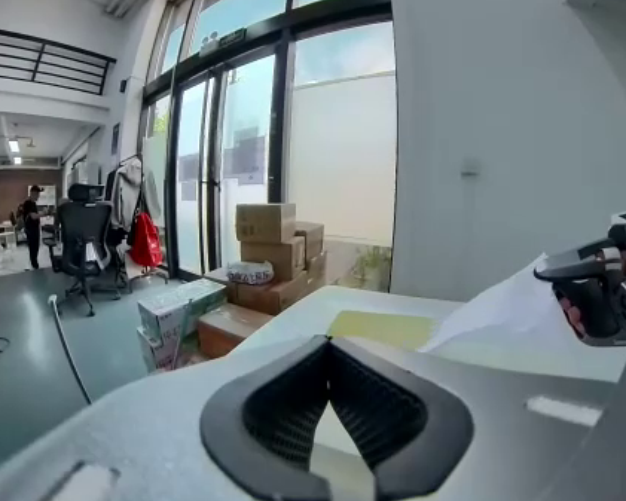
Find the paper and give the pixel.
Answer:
(498, 315)

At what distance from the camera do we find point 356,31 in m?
1.277

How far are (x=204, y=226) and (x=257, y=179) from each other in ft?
2.604

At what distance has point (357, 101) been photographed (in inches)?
54.42

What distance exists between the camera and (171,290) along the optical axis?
2.704 ft

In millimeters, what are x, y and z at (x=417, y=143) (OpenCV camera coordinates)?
(536, -547, 1011)

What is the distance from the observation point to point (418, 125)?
3.246ft

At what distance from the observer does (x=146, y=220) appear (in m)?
2.085

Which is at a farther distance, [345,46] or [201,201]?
[201,201]

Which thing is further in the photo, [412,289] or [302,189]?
[302,189]

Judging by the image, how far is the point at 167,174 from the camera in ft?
7.492

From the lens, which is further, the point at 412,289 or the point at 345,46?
the point at 345,46

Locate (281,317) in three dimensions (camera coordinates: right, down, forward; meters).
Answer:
(-0.072, 0.156, 0.514)

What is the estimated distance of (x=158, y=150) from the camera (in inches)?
97.17

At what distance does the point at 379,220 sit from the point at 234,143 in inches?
58.38

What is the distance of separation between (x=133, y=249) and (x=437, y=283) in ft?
9.015

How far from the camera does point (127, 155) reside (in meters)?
2.523

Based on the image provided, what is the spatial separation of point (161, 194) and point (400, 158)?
274.5 centimetres
